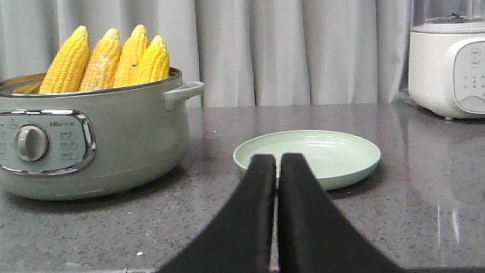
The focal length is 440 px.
Sideways distance, fingertips to the pot? Use mm. Roughly is fine.
212 mm left, roughly.
depth from camera for the pot
Use mm. Roughly is fine.
486 mm from the camera.
